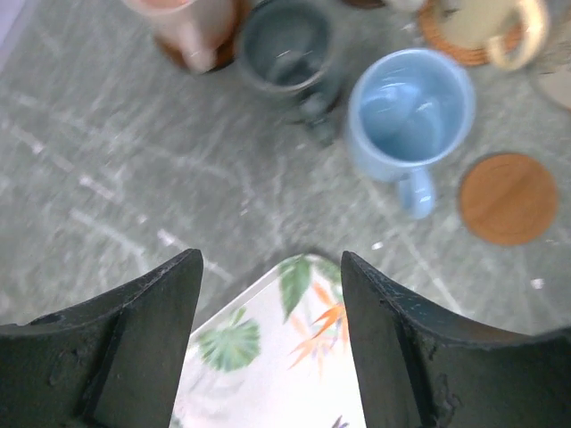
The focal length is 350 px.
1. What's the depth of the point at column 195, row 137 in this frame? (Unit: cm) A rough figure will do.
In camera coordinates, the point at column 195, row 137 has a depth of 38 cm.
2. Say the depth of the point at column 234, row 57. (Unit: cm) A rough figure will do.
The camera sees the point at column 234, row 57 at a depth of 37 cm.
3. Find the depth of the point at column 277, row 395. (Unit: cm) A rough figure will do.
Along the camera's viewing axis, the point at column 277, row 395 is 37 cm out.
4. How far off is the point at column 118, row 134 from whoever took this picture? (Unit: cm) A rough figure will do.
In camera coordinates, the point at column 118, row 134 has a depth of 40 cm.
